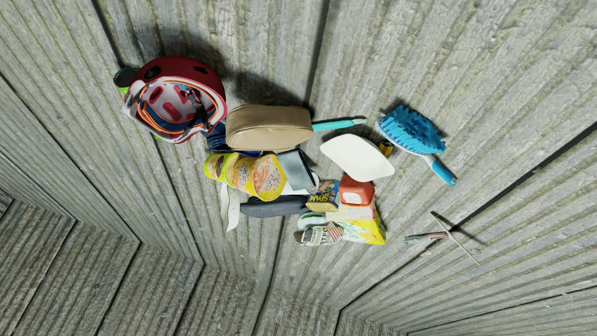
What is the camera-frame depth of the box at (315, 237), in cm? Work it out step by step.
Edges: (294, 238), (343, 233)
Physical size across the view ~ 16.0 cm
Size in the image = sqrt((343 - 294)**2 + (238 - 233)**2) = 49 px
Focal length ~ 430 px
Distance from the camera = focal length * physical size / size in the image = 430 * 16.0 / 49 = 140.4 cm
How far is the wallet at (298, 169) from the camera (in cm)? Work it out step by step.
Edges: (288, 150), (304, 189)
Physical size across the view ~ 11.9 cm
Size in the image = sqrt((304 - 288)**2 + (189 - 150)**2) = 42 px
Distance from the camera = focal length * physical size / size in the image = 430 * 11.9 / 42 = 121.8 cm
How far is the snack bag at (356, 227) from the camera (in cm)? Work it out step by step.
Edges: (333, 221), (382, 221)
Physical size across the view ~ 16.3 cm
Size in the image = 382 - 333 = 49 px
Distance from the camera = focal length * physical size / size in the image = 430 * 16.3 / 49 = 143.0 cm
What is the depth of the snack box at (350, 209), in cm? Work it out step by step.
Edges: (325, 212), (374, 209)
Physical size across the view ~ 15.1 cm
Size in the image = sqrt((374 - 325)**2 + (212 - 209)**2) = 49 px
Distance from the camera = focal length * physical size / size in the image = 430 * 15.1 / 49 = 132.5 cm
